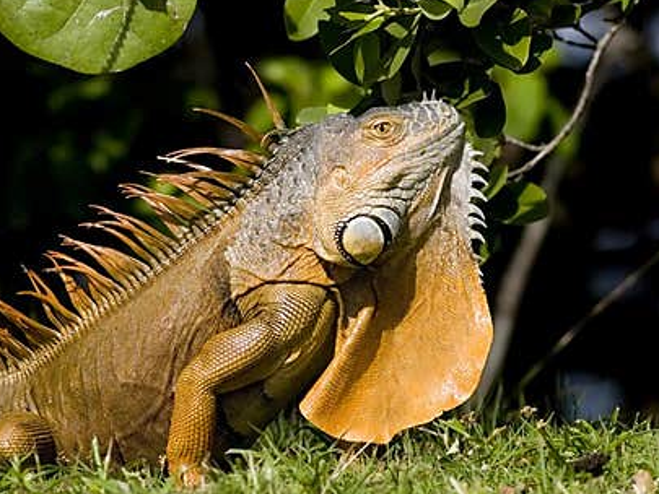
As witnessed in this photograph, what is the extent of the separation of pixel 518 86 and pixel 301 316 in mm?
4683

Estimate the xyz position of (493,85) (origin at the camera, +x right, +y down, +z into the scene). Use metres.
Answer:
(0.48, -0.47, 10.21)

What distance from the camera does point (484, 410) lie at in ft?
40.6

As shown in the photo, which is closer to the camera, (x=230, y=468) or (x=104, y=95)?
(x=230, y=468)

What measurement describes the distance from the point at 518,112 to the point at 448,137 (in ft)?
15.3

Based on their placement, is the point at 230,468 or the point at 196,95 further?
the point at 196,95

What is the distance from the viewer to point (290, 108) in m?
14.1

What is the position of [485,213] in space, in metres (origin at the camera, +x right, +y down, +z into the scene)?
(0.48, -0.10, 10.80)

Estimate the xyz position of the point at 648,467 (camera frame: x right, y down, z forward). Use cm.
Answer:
(82, 57, 899)

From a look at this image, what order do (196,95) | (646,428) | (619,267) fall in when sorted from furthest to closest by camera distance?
(619,267) → (196,95) → (646,428)

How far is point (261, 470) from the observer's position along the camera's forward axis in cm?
854

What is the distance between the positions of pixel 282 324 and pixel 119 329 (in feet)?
2.87

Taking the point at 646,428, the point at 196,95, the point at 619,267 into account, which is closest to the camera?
the point at 646,428

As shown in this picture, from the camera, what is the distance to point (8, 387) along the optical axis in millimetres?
10690

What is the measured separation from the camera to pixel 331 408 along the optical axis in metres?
9.61

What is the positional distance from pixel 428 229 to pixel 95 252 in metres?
1.17

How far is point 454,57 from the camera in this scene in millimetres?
9855

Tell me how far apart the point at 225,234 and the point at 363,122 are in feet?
2.43

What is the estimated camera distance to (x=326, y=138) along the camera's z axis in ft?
31.3

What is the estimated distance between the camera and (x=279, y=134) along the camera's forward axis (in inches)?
392

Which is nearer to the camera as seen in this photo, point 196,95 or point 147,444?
point 147,444

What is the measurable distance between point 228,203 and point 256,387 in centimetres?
66

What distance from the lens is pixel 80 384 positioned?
401 inches
